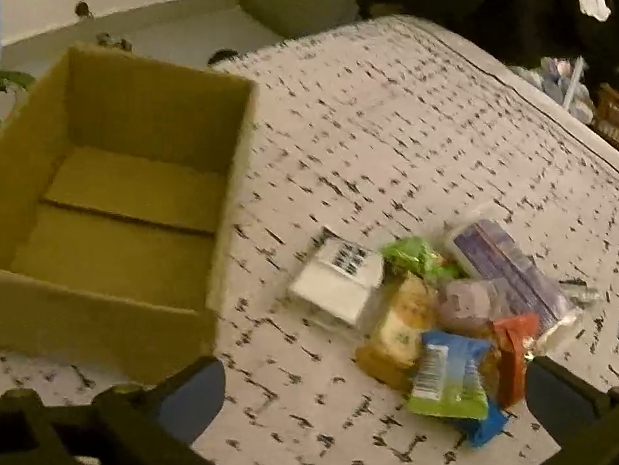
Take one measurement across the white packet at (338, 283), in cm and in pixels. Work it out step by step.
True size ≈ 6.7 cm
Endpoints: (320, 325), (357, 244)
Size in the image = √((357 - 320)² + (325 - 244)²) = 89 px
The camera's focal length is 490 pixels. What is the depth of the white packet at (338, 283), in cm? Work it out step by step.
Depth = focal length × true size / size in the image = 490 × 6.7 / 89 = 36.9 cm
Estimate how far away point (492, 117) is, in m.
0.619
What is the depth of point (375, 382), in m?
0.317
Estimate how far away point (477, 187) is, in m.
0.513
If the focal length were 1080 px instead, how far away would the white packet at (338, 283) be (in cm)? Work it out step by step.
Depth = focal length × true size / size in the image = 1080 × 6.7 / 89 = 81.3 cm
